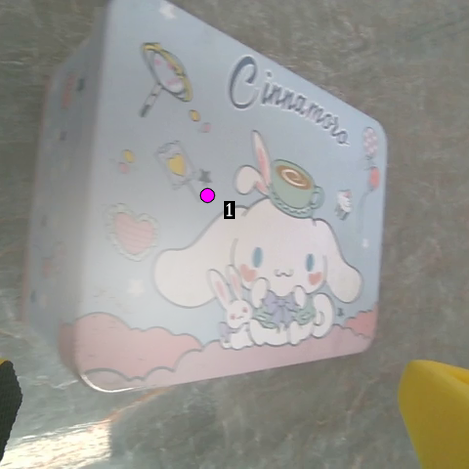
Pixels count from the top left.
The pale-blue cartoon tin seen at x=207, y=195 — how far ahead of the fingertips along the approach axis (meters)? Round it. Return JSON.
{"answer_m": 0.06}
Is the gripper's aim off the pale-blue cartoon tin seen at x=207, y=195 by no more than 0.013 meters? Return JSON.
{"answer": false}
